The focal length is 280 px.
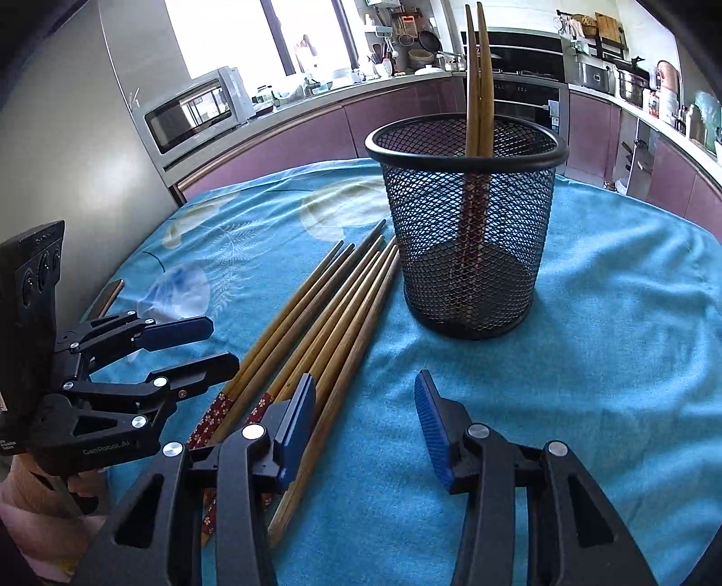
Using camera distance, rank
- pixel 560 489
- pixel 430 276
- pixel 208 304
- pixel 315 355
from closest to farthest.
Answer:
pixel 560 489, pixel 430 276, pixel 315 355, pixel 208 304

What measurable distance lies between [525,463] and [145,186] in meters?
0.71

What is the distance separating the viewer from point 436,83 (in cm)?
139.7

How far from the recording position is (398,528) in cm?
9.0

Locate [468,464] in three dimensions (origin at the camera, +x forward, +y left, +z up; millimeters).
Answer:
(67, -31, -44)

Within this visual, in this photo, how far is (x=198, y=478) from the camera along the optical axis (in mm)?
62

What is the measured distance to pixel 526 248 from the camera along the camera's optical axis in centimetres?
10.3

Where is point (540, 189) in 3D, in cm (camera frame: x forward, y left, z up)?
(8.2, -6.8, 4.7)

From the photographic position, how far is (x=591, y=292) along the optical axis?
0.14 meters

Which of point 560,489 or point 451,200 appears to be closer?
point 560,489

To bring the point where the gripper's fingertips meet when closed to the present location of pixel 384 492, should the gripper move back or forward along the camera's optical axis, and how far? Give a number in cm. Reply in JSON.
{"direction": "back", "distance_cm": 2.7}

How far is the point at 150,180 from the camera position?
42.7 cm

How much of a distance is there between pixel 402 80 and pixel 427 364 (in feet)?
5.33

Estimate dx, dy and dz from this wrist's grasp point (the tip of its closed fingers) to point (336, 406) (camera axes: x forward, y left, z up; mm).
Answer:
(4, 14, -11)

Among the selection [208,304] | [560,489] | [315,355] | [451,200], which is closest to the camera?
[560,489]

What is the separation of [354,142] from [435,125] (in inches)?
43.42

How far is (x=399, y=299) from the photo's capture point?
0.17 metres

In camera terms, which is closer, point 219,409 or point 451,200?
point 451,200

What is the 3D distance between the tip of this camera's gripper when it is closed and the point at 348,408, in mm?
15

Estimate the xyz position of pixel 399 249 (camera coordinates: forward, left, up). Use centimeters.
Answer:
(14.3, -2.0, 3.3)

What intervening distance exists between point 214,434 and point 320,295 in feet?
0.37

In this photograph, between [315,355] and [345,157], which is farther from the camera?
[345,157]

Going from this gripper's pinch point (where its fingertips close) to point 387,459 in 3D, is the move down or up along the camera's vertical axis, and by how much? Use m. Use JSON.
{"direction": "down", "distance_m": 0.030}

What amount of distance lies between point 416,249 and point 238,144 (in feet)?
2.67

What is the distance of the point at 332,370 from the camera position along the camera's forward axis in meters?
0.15

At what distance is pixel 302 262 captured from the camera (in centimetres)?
22.5

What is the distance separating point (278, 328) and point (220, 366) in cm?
4.6
